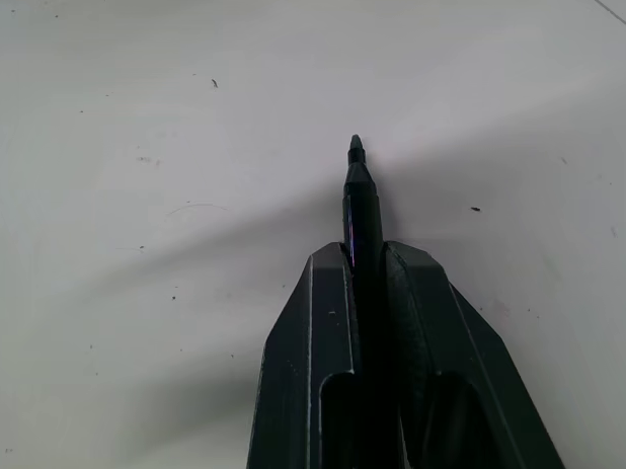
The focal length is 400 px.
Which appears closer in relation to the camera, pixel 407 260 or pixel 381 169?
pixel 407 260

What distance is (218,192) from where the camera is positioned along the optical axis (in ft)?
0.377

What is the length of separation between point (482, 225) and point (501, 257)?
1.0 cm

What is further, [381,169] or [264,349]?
[381,169]

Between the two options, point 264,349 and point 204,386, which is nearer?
point 264,349

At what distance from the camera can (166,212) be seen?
0.112 meters

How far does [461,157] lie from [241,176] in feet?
0.218

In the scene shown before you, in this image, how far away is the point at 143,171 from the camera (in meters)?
0.118

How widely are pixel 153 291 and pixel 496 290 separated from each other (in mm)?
88

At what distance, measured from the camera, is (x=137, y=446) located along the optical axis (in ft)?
0.285

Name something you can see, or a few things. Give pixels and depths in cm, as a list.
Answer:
- marker (355,187): 10.2 cm

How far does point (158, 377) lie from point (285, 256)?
4.2 centimetres

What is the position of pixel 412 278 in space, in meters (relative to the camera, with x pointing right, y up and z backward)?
(0.018, -0.008, -0.072)

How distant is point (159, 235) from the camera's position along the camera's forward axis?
0.358ft

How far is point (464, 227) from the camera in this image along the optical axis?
0.361ft

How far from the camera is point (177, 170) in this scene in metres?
0.118

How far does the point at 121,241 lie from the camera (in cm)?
10.9

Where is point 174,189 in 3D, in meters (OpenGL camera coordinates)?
(-0.040, 0.013, -0.115)
